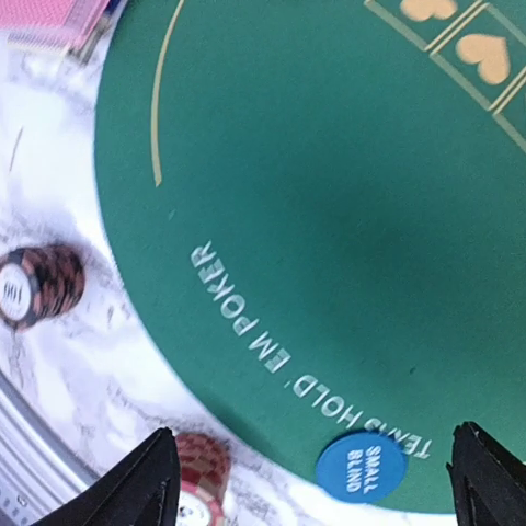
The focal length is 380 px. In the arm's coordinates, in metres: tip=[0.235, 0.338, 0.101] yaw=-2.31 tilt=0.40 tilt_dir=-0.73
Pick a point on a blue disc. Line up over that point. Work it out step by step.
Blue disc: at (362, 468)
Going straight down, the gripper lands at: (316, 357)
Offset right in the picture ≈ 0.024 m
Offset up in the picture ≈ -0.063 m
Picture right, in the arm's axes = (cos(yaw), sin(yaw)) = (cos(-2.31), sin(-2.31)) = (-0.674, -0.739)
Picture up, in the arm's axes = (-sin(yaw), cos(yaw)) = (0.739, -0.674)
Move = offset right × picture right + offset up × picture up = 0.024 × (-0.674, -0.739) + (-0.063) × (0.739, -0.674) = (-0.063, 0.025) m
Goal = tip + move = (0.235, 0.338) + (-0.063, 0.025) = (0.172, 0.363) m
Distance to move = √((-0.063)² + 0.025²) = 0.068 m
Already lined up (within 0.02 m)? 0.068 ≥ 0.02, so no
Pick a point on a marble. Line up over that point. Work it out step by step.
Marble: at (89, 369)
Going straight down, the gripper lands at: (316, 357)
Offset right in the picture ≈ -0.131 m
Offset up in the picture ≈ -0.014 m
Picture right, in the arm's axes = (cos(yaw), sin(yaw)) = (cos(-2.31), sin(-2.31)) = (-0.674, -0.739)
Picture up, in the arm's axes = (-sin(yaw), cos(yaw)) = (0.739, -0.674)
Move = offset right × picture right + offset up × picture up = -0.131 × (-0.674, -0.739) + (-0.014) × (0.739, -0.674) = (0.078, 0.106) m
Goal = tip + move = (0.235, 0.338) + (0.078, 0.106) = (0.313, 0.444) m
Distance to move = √(0.078² + 0.106²) = 0.132 m
Already lined up (within 0.02 m)? 0.132 ≥ 0.02, so no
